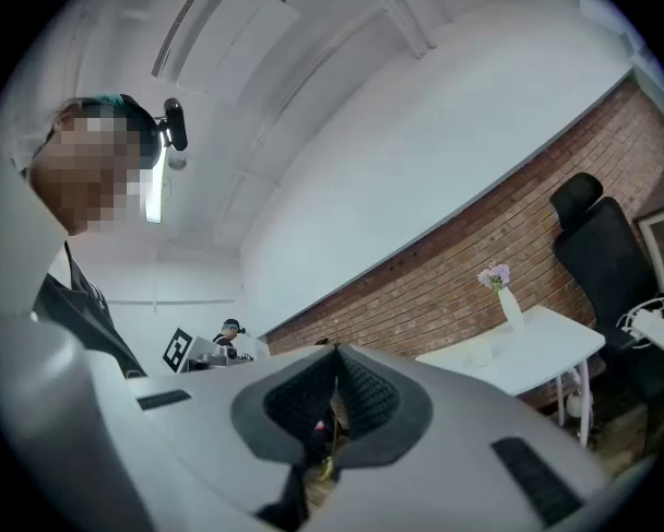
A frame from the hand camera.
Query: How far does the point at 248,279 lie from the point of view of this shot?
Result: approx. 2.684m
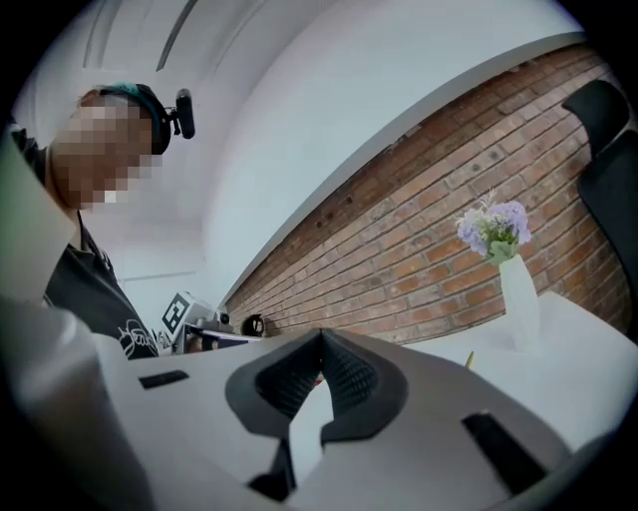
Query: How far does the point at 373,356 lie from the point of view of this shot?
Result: approx. 0.065m
